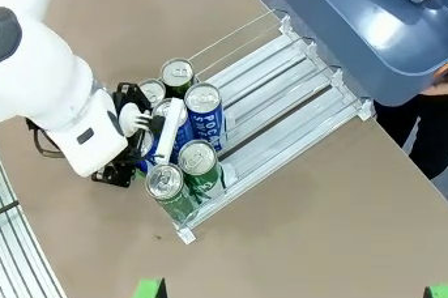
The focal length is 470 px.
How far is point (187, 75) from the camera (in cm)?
69.4
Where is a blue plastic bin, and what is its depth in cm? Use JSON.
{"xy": [399, 45], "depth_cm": 61.5}
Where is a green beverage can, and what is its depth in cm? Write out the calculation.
Position in the image: (201, 169)
Endpoints: (185, 177), (219, 162)
Apparent span = √((219 − 185)² + (177 − 162)²) = 37 px
Real span ≈ 4.9 cm
Distance from the camera = focal length × real span ÷ apparent span = 470 × 4.9 ÷ 37 = 62.2 cm
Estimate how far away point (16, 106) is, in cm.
40.7
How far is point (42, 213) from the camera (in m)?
0.741
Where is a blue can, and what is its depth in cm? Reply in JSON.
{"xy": [204, 103], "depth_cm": 65.6}
